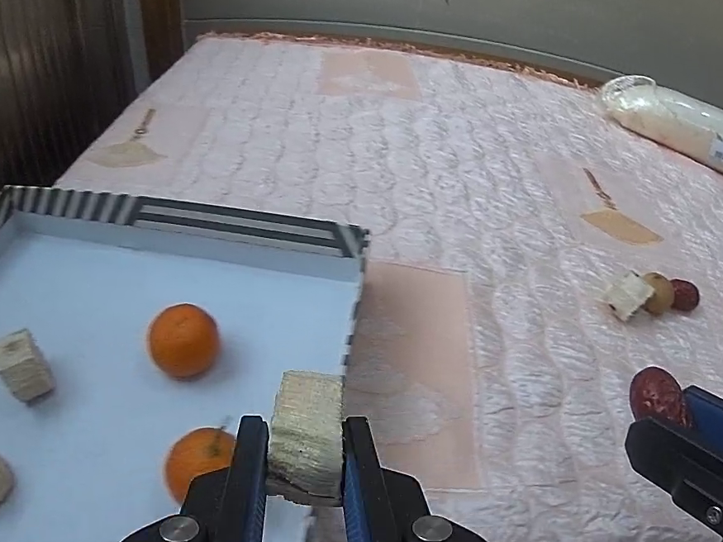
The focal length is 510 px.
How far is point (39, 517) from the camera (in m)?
0.173
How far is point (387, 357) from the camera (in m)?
0.237
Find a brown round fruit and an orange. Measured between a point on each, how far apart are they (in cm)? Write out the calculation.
Brown round fruit: at (685, 293), depth ≈ 25.8 cm
Orange: at (184, 335), depth ≈ 21.0 cm
Gap across the image ≈ 29.7 cm
Depth gap = 25.8 - 21.0 = 4.8 cm
Distance = sqrt(gap across the image^2 + depth gap^2) = sqrt(29.7^2 + 4.8^2) = 30.1 cm
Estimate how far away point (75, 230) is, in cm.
28.2
